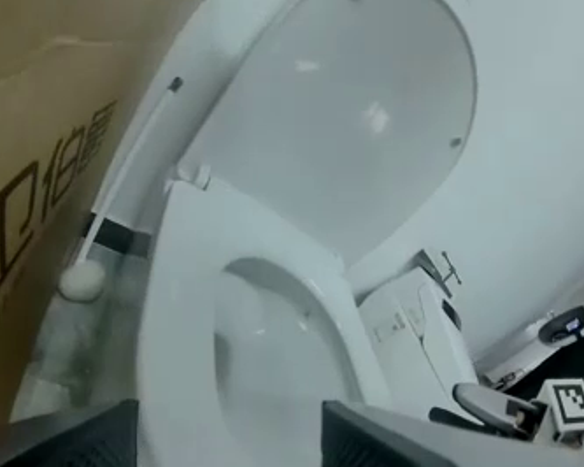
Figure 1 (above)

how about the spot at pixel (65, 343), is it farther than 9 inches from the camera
yes
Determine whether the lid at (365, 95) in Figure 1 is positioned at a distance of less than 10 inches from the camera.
no
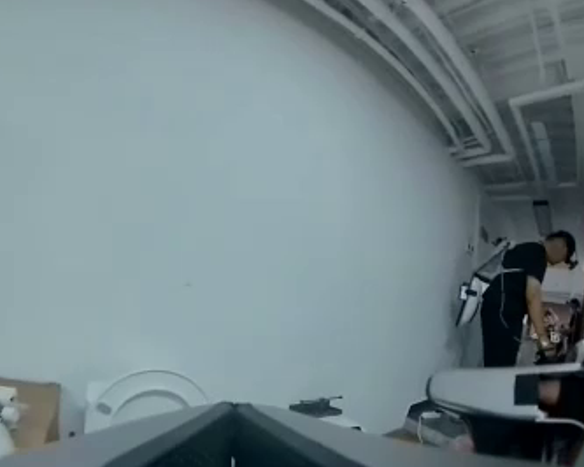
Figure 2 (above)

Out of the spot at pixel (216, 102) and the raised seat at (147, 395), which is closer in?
the raised seat at (147, 395)
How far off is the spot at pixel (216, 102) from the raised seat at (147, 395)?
about 39.9 inches
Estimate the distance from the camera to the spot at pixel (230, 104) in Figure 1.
about 11.3 inches
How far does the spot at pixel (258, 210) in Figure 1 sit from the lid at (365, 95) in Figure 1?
about 8.0 inches
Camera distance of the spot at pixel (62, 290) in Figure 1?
about 15.7 inches
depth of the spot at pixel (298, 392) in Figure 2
about 42.8 inches
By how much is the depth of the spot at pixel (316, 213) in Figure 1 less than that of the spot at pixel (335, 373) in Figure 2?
32.7 inches
